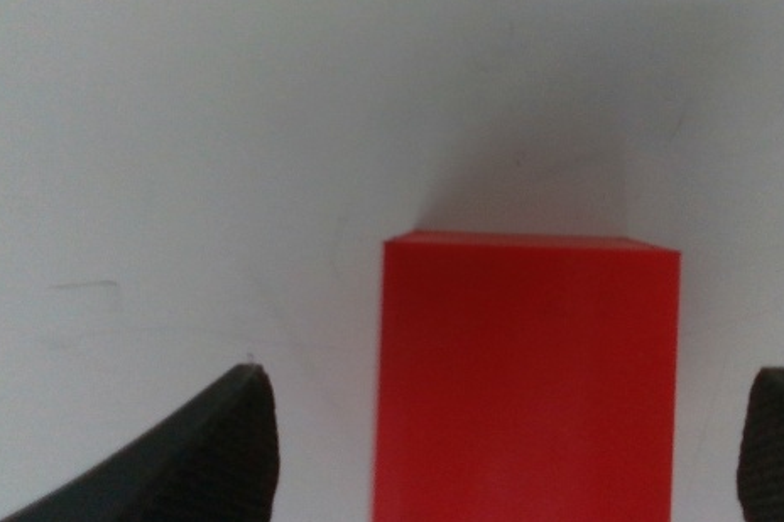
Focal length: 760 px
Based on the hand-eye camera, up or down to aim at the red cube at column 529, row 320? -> up
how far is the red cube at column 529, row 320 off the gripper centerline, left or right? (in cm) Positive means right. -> +0.4
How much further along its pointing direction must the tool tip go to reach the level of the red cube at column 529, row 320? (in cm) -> 1.0
